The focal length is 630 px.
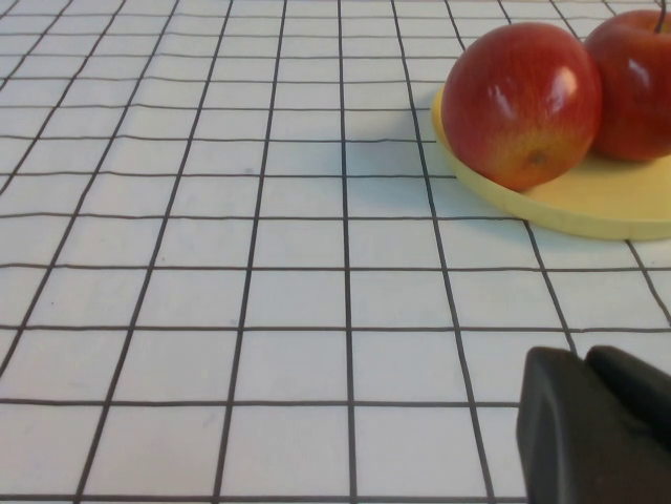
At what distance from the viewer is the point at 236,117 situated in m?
0.42

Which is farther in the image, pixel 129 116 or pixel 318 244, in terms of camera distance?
pixel 129 116

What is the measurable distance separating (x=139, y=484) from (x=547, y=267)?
0.21 metres

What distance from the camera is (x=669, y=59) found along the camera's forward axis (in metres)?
0.33

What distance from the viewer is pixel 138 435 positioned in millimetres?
242

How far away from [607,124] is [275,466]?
256 millimetres

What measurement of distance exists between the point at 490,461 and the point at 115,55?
1.351ft

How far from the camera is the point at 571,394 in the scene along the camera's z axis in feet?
0.30

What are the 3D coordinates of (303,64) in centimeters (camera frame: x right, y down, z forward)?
(-2.1, -14.8, 48.0)

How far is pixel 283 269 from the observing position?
31.1 cm

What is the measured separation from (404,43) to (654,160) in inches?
8.64

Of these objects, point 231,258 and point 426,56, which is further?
point 426,56

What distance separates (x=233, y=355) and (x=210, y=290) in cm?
4.2

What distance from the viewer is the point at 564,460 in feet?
0.24

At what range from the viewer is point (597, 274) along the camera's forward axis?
30.9 cm

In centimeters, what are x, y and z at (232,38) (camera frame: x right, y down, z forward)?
(-8.0, -18.0, 51.4)

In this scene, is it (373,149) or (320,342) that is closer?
(320,342)

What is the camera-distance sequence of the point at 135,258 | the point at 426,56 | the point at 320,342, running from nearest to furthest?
1. the point at 320,342
2. the point at 135,258
3. the point at 426,56

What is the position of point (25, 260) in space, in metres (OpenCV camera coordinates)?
(-0.151, 0.000, 0.315)

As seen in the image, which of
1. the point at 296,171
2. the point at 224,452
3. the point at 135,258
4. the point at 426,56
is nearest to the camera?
the point at 224,452

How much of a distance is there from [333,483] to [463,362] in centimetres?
7.8

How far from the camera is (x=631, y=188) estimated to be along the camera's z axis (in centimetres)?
35.4

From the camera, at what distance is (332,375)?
263 mm
